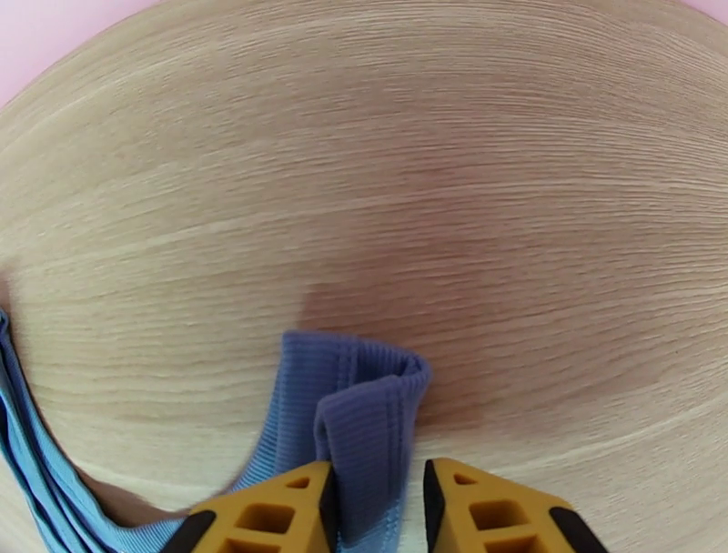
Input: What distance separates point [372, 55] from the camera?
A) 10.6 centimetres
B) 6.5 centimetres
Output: A) 10.6 centimetres
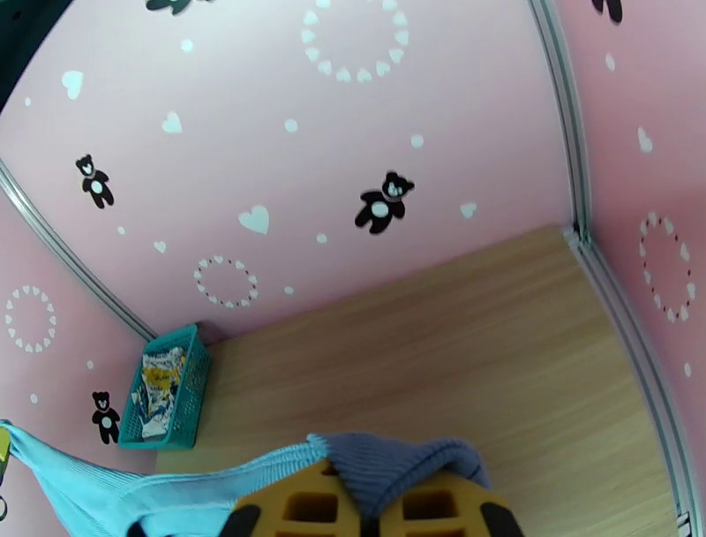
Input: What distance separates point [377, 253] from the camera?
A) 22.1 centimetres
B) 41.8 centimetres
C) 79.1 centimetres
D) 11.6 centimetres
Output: C) 79.1 centimetres
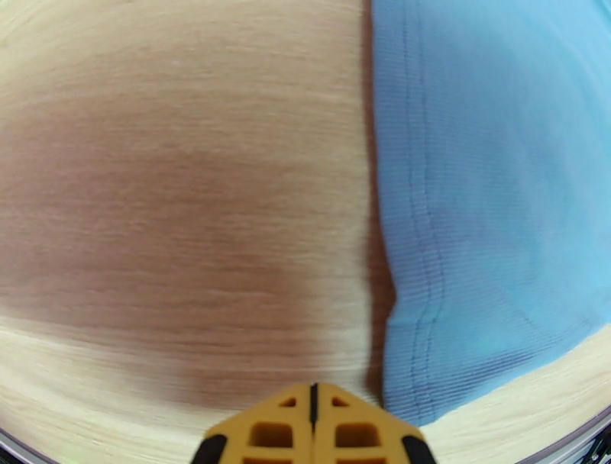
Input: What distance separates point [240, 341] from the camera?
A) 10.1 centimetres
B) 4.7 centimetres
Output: A) 10.1 centimetres
